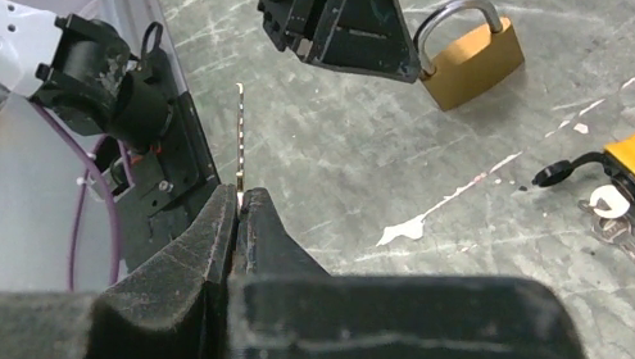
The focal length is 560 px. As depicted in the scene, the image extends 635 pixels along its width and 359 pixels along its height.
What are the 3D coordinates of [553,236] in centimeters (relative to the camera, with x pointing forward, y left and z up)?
(35.4, -14.1, -3.3)

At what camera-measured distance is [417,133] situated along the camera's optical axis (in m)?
0.421

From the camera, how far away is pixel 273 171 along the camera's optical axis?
18.78 inches

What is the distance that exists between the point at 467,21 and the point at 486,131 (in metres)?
0.097

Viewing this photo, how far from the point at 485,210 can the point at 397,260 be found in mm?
68

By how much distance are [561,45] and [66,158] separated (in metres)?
0.527

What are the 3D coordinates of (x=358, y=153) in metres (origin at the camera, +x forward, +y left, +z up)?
(0.442, -0.031, 0.021)

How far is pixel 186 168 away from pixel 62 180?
202 millimetres

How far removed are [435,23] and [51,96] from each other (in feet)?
1.012

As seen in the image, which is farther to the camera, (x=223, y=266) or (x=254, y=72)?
(x=254, y=72)

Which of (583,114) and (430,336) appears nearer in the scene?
(430,336)

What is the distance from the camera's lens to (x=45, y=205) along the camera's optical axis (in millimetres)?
621

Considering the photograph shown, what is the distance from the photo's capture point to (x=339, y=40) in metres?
0.308

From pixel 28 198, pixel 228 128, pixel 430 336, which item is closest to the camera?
pixel 430 336

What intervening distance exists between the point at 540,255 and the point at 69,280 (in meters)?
0.436

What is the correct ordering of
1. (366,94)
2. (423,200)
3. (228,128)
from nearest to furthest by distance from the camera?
(423,200) → (366,94) → (228,128)

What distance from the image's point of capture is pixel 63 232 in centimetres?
58.5

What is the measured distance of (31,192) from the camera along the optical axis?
0.646 m

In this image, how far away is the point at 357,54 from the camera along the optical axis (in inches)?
12.64

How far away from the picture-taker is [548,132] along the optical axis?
37.6 cm

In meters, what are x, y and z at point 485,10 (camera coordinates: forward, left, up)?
(0.365, -0.109, 0.110)

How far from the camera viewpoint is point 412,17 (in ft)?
1.509

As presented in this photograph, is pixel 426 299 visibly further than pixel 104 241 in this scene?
No
